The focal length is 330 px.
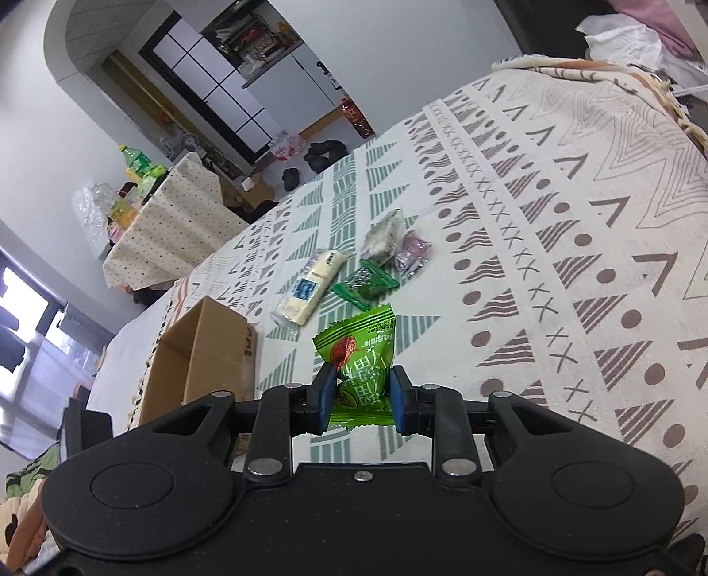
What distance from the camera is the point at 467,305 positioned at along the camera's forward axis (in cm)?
28.8

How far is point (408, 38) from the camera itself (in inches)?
45.35

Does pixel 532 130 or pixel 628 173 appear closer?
pixel 628 173

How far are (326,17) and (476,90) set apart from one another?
106.5 cm

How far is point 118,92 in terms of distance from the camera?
220.6 centimetres

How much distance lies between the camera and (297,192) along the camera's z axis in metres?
0.725

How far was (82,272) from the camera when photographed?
1366 millimetres

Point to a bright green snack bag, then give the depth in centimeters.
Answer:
(361, 355), 13.6 centimeters

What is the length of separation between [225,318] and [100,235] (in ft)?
5.757

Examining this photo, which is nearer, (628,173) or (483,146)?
(628,173)

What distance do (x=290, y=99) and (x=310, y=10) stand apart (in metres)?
1.459

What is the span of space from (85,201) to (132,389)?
1.496 m

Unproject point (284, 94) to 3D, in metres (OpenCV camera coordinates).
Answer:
(-0.658, -1.637, 2.349)

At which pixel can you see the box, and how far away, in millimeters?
(204,355), 352 millimeters

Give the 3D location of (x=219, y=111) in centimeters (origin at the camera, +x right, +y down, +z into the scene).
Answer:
(-148.0, -184.8, 281.2)

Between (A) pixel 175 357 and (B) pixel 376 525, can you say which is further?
(A) pixel 175 357

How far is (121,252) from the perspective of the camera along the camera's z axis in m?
0.898

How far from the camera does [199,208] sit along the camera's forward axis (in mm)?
1007

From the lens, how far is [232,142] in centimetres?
310.5
